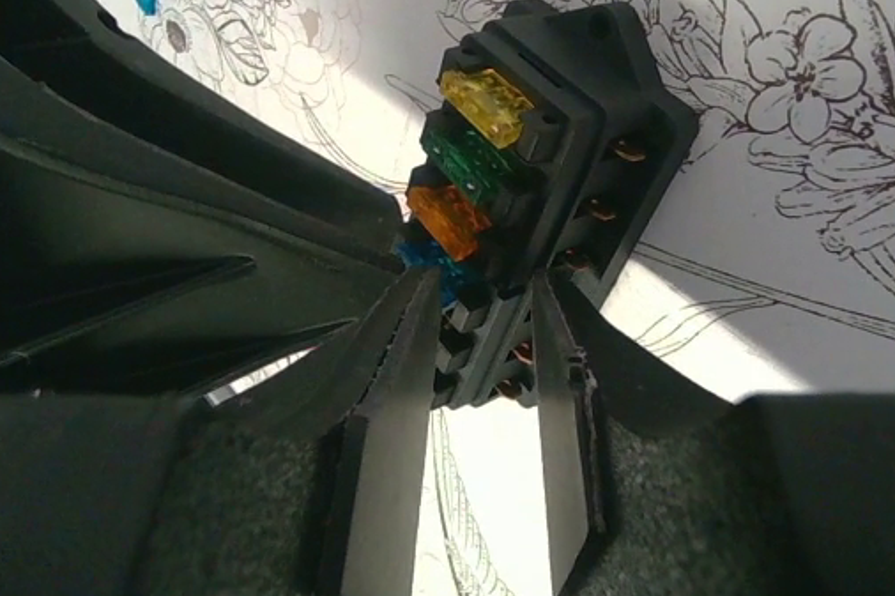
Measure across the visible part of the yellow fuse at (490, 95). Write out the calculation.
Physical size ≈ 1.0 cm
Opposite edges: (467, 119), (505, 81)
Apparent size = √((505 - 467)² + (119 - 81)²) = 54 px
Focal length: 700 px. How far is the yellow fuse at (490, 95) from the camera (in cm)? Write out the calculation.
Depth = focal length · physical size / apparent size = 700 · 1.0 / 54 = 13.0 cm
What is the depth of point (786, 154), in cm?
12.6
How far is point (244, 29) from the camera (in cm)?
27.5
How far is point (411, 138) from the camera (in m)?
0.21
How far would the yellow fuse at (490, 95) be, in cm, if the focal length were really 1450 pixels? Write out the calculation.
Depth = focal length · physical size / apparent size = 1450 · 1.0 / 54 = 26.9 cm
